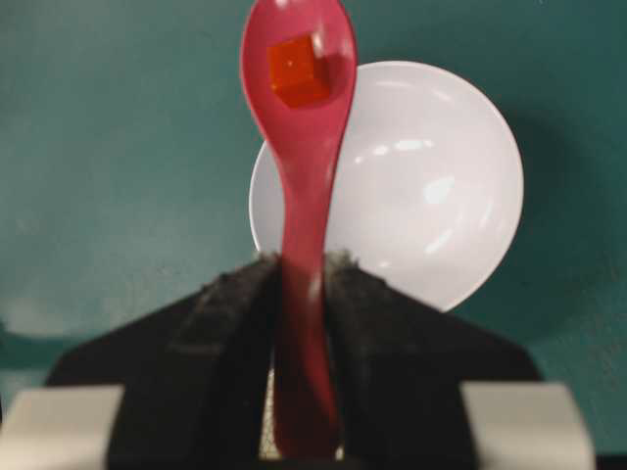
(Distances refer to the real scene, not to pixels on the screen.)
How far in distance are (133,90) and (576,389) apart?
38.1cm

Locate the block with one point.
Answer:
[299, 70]

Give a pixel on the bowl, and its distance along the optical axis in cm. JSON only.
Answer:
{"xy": [431, 186], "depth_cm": 39.5}

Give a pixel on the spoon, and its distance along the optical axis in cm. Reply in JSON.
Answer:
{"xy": [301, 148], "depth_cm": 16.8}

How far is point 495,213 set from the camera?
0.35 meters

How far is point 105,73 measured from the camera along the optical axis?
0.52m

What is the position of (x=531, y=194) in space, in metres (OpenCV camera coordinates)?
(0.135, -0.030, 0.387)

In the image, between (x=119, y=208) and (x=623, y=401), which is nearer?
(x=623, y=401)

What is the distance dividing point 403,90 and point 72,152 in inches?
10.95

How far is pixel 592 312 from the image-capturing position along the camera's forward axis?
14.24 inches

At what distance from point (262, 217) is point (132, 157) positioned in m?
0.17

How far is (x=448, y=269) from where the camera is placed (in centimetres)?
36.5

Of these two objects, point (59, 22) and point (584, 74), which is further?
point (59, 22)

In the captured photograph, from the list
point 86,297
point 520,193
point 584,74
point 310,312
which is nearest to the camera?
point 310,312

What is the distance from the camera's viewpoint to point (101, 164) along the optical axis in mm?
495

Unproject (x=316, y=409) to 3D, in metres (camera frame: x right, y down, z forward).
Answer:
(0.002, 0.040, 0.152)

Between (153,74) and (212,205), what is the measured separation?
12.5cm

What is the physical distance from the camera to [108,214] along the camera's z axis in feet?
1.58

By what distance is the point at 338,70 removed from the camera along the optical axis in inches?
6.62

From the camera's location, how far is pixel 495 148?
0.35 meters
